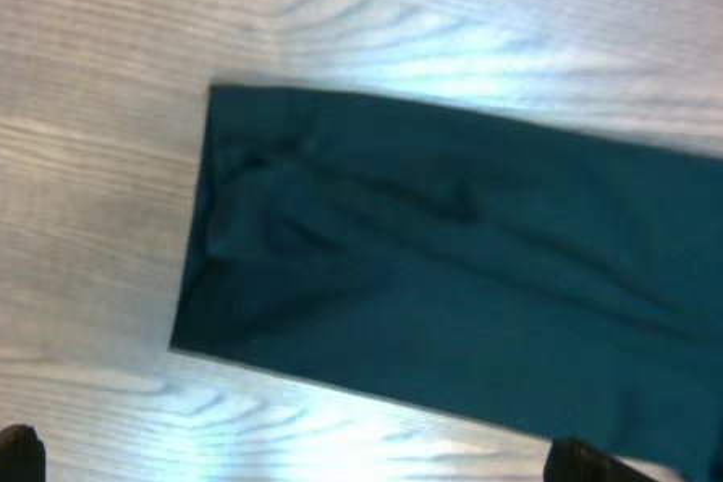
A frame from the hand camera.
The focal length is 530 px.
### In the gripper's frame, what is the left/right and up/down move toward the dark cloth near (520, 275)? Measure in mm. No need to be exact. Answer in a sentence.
You'd move 153 mm to the right and 90 mm down.

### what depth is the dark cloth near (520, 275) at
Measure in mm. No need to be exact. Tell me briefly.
Roughly 361 mm from the viewpoint.

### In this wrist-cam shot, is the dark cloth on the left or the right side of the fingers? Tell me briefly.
Right, I think.

